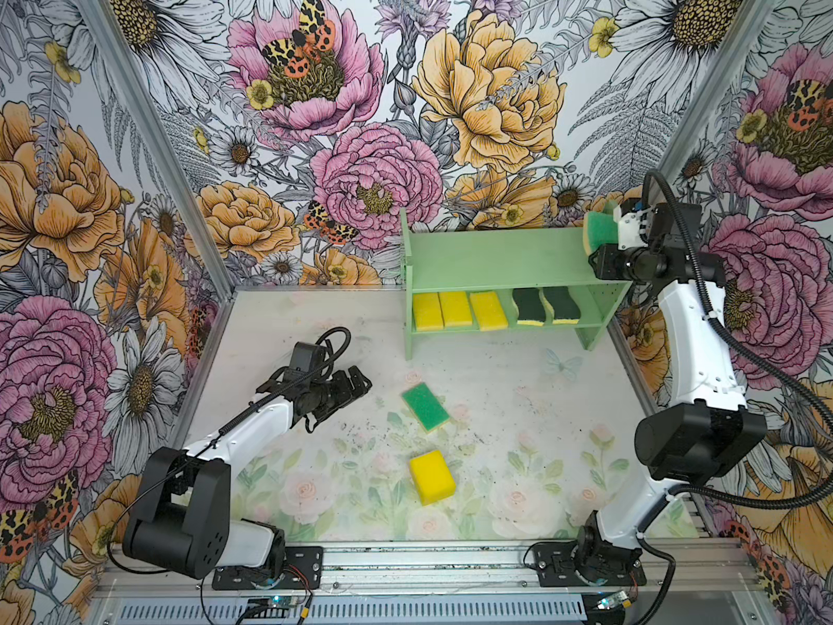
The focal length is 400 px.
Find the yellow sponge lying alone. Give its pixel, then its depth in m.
(434, 481), 0.833 m
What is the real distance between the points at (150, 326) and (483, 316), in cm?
78.1
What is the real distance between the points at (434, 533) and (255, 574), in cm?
33.8
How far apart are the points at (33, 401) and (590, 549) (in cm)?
93.5
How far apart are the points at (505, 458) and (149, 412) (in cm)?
81.3
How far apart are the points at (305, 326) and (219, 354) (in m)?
0.241
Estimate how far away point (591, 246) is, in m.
0.823
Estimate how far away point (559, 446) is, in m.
0.925
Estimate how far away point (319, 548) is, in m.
0.770
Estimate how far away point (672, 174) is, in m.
0.966
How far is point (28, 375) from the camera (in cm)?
60.3
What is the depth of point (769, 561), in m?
0.721
